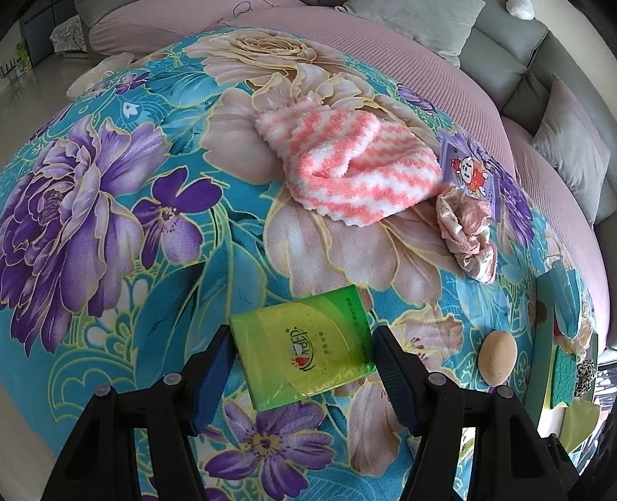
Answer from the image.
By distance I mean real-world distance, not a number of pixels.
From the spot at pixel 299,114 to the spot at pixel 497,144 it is 17 in.
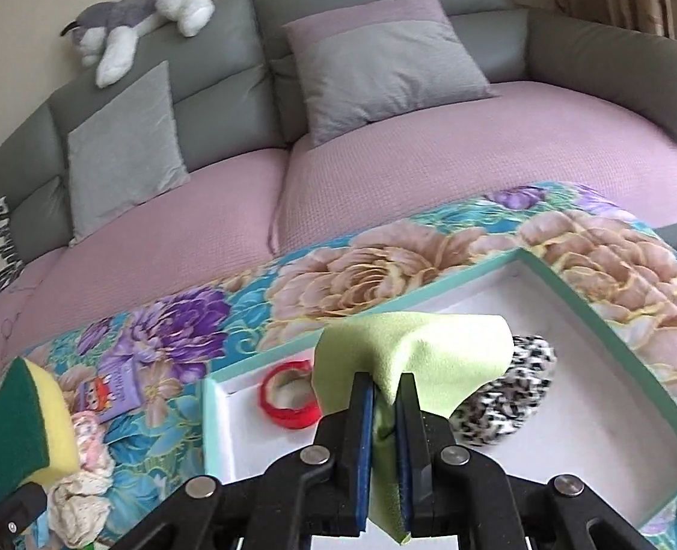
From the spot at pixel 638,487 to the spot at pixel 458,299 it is 8 in.
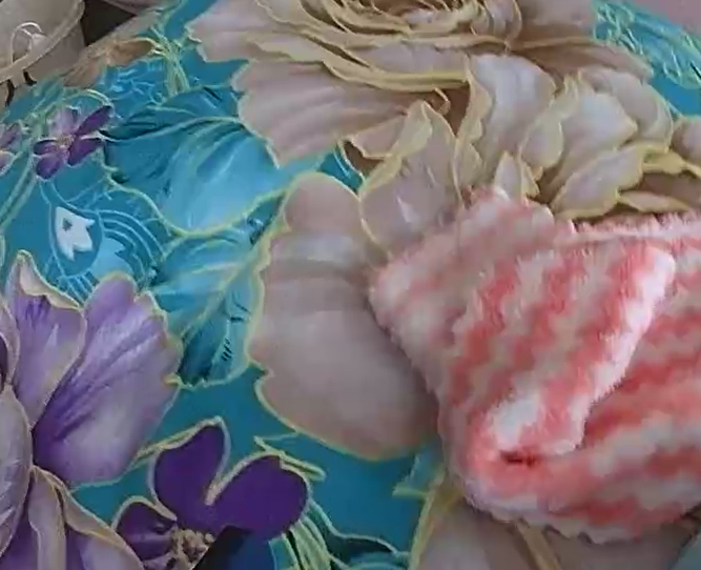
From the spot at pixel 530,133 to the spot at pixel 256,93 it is 5 in.
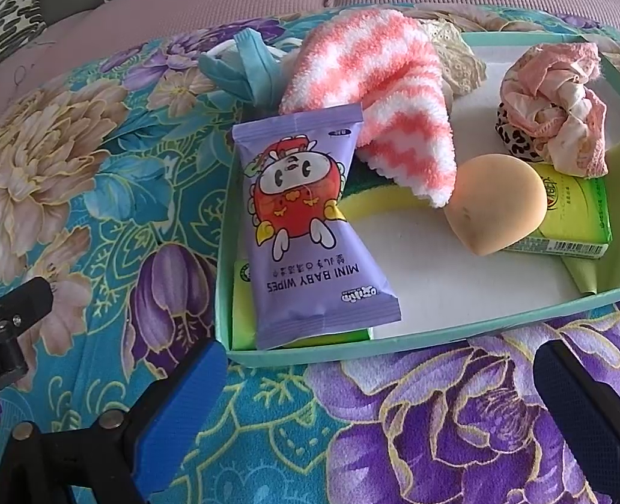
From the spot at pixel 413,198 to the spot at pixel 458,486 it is 6 in.
